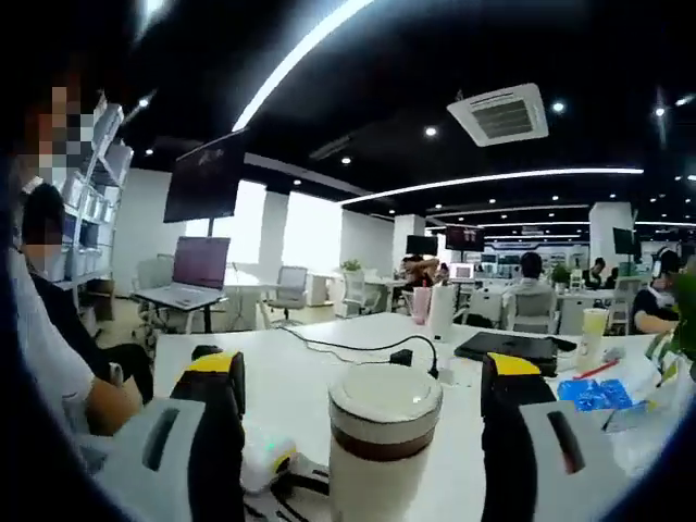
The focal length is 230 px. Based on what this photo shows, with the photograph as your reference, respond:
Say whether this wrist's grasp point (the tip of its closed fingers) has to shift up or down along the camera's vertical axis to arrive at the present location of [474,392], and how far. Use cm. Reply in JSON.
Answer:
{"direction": "down", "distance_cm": 26.4}

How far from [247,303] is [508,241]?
624.6cm

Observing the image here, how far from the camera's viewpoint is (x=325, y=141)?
3.342 metres

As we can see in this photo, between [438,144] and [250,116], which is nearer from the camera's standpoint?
[250,116]

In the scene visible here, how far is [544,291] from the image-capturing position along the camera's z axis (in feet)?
5.021

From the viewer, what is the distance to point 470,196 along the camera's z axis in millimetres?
4886

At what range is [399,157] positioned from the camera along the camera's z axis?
3631 mm

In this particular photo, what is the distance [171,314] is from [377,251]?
5.772 metres

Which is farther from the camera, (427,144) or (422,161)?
(422,161)

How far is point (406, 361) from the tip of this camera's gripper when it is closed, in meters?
0.478

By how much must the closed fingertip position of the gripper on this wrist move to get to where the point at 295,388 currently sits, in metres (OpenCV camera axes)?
(-0.155, 0.242, 0.295)

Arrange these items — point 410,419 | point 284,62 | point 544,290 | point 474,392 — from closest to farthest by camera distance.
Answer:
point 410,419 → point 474,392 → point 284,62 → point 544,290

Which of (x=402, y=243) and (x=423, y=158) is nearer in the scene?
(x=423, y=158)

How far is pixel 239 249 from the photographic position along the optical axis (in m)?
4.117

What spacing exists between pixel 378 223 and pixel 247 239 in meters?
3.958

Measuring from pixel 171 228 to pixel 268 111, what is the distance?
2.776 meters

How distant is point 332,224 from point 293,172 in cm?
208.0

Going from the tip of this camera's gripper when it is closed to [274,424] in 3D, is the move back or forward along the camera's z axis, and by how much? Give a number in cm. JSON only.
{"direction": "forward", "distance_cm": 15.8}

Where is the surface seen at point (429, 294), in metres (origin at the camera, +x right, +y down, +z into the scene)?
(0.332, 0.202, 1.073)

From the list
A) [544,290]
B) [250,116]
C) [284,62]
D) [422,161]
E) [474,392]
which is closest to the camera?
[474,392]

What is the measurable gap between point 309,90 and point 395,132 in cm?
135.1

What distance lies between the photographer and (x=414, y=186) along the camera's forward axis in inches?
171.56

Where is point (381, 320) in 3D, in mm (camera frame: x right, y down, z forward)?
(105, 348, 1144)

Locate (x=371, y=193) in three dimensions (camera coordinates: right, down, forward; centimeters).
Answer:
(25.4, -143.2, 538.7)

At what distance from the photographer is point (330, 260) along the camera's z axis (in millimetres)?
5903

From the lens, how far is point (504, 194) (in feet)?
14.338

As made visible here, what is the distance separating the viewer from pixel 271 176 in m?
4.532
